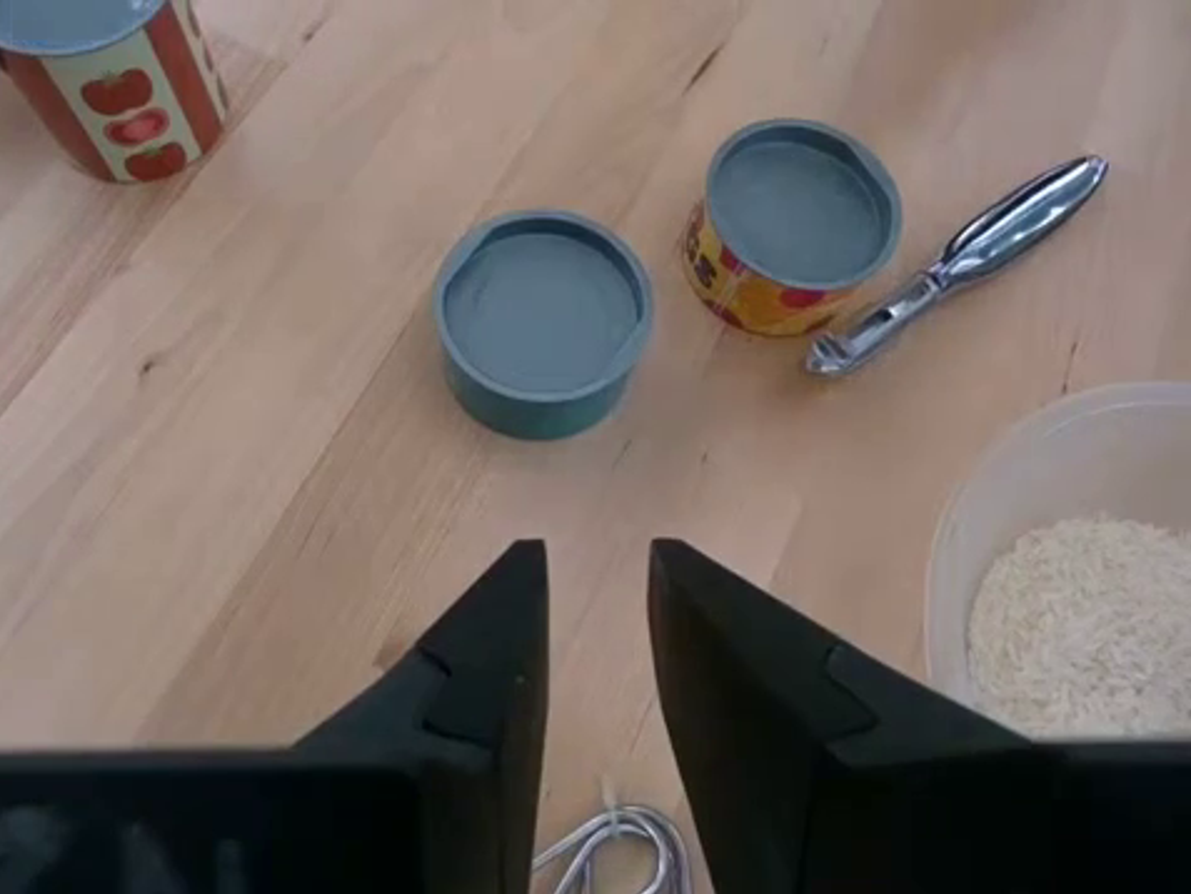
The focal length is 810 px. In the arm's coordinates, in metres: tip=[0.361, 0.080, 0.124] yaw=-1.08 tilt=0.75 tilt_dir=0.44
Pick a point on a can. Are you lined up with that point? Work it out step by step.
Can: at (795, 223)
Spot straight below the gripper: (539, 689)
Gap right in the image ≈ 0.079 m
Gap up in the image ≈ 0.140 m
Image right, in the arm's axes = (cos(yaw), sin(yaw)) = (cos(-1.08), sin(-1.08)) = (0.471, -0.882)
Image up, in the arm's axes = (-sin(yaw), cos(yaw)) = (0.882, 0.471)
Move = gap right × image right + gap up × image up = 0.079 × (0.471, -0.882) + 0.140 × (0.882, 0.471) = (0.161, -0.004) m
Target = tip + move = (0.361, 0.080) + (0.161, -0.004) = (0.522, 0.076) m
Length of the move = √(0.161² + (-0.004)²) = 0.161 m
Lined up (within 0.02 m)? 0.161 ≥ 0.02, so no
